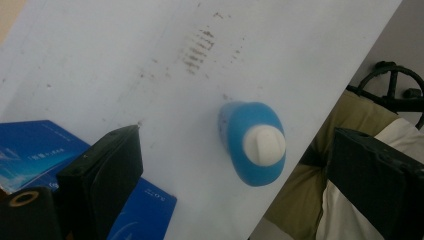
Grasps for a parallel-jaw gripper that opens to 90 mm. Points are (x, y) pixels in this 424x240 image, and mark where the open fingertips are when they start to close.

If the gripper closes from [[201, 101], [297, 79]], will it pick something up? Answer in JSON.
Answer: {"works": false, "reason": "misses"}

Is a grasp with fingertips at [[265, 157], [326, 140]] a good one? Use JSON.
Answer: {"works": false, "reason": "finger_hits_object"}

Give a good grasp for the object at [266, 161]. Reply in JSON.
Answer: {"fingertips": [[222, 150], [293, 145]]}

